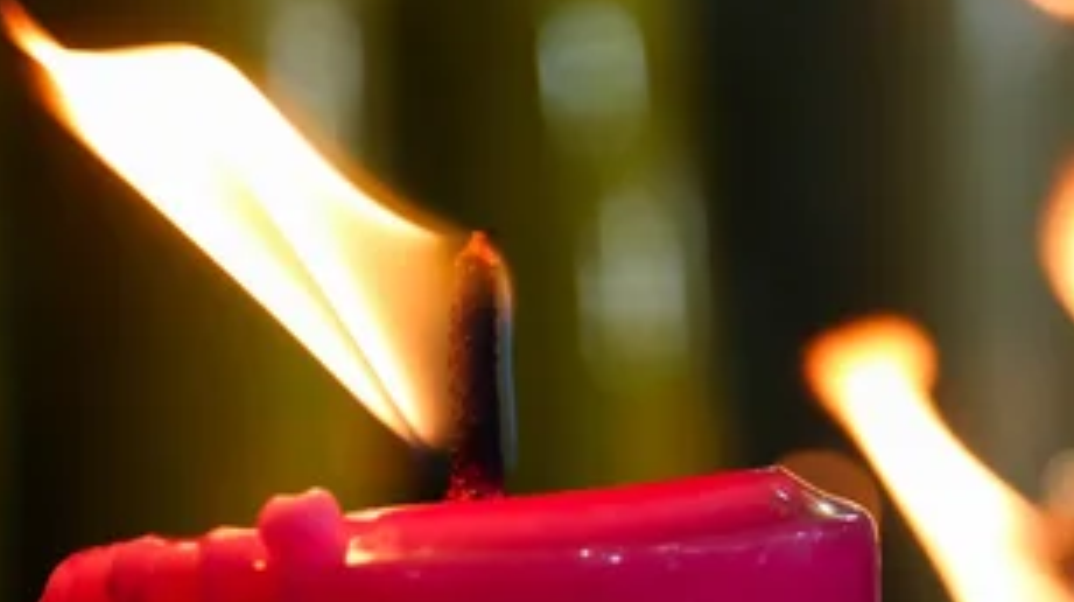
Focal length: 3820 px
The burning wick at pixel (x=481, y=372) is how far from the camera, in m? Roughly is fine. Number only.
0.23
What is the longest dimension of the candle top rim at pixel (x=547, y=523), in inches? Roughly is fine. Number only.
2
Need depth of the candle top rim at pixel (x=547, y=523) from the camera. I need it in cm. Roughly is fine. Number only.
22
